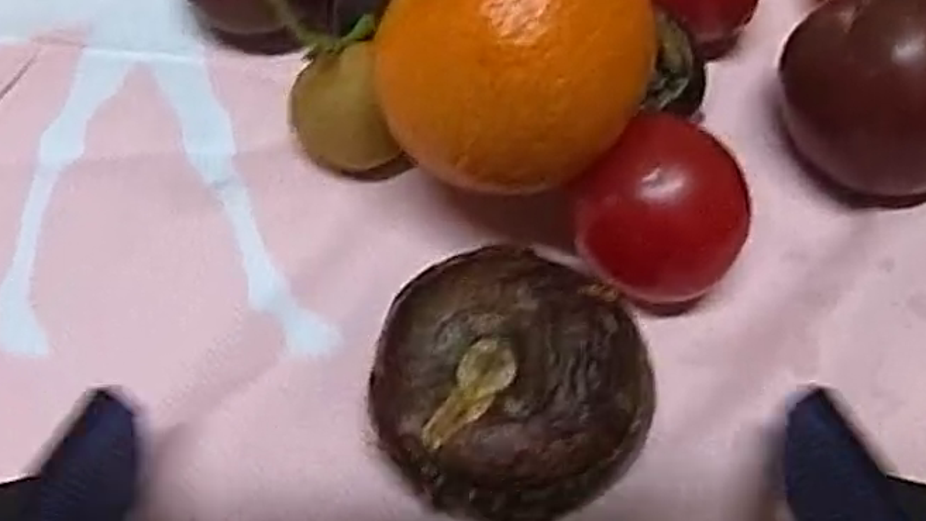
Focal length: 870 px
Question: If a gradient fades the image to black at its bottom edge, which of the dark brown fruit at (512, 389) or the small orange fruit at (520, 33) would be dimmed more?
Answer: the dark brown fruit

Question: In a NumPy image array indexed as img[row, col] with row 0 at the top, is the row index of the small orange fruit at (520, 33) smaller than that of the dark brown fruit at (512, 389)?
Answer: yes

